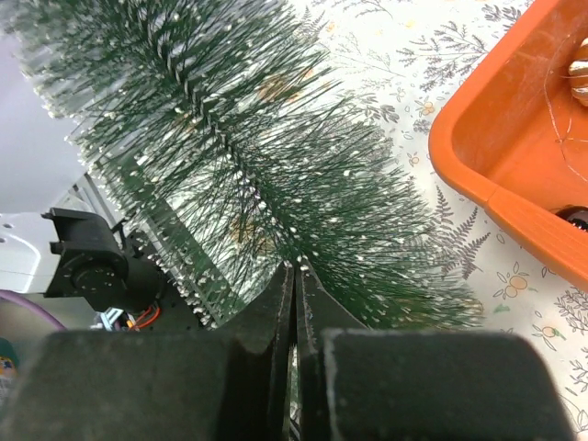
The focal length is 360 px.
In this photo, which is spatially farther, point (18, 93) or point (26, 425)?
point (18, 93)

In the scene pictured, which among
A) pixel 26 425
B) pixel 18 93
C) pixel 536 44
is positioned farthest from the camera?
pixel 18 93

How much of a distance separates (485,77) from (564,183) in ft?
0.41

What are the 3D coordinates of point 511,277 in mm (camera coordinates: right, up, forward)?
(183, -45, 306)

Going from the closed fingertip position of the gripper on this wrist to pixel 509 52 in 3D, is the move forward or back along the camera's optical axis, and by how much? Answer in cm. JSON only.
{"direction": "forward", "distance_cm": 11.9}

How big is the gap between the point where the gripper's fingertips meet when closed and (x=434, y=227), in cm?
24.2

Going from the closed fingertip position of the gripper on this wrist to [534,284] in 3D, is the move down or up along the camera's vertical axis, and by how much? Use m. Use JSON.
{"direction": "down", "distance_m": 0.031}

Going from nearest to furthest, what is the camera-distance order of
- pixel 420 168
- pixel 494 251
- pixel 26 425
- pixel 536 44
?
pixel 26 425, pixel 536 44, pixel 494 251, pixel 420 168

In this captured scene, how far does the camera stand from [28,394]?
30 millimetres

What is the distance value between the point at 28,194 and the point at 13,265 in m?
0.37

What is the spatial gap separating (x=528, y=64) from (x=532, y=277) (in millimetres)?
174

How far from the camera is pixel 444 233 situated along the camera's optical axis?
13.52 inches

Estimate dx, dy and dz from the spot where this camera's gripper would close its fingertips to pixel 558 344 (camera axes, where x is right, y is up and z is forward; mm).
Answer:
(204, -73, 127)

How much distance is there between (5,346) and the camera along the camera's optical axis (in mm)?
467

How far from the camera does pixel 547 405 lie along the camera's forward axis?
2.9cm

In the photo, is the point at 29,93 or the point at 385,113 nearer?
the point at 385,113

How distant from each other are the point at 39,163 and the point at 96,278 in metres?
0.36

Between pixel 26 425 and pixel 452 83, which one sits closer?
pixel 26 425

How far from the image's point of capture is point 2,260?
30.0 centimetres

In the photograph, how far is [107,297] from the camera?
0.38 m

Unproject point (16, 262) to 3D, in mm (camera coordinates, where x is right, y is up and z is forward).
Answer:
(-242, -33, 306)

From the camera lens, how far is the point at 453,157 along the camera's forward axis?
25.4cm

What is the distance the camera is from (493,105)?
28.5cm

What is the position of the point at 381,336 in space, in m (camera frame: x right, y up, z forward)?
(0.008, -0.010, 0.032)

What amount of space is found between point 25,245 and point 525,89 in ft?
1.47

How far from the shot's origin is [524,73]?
288mm

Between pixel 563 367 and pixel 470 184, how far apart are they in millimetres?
162
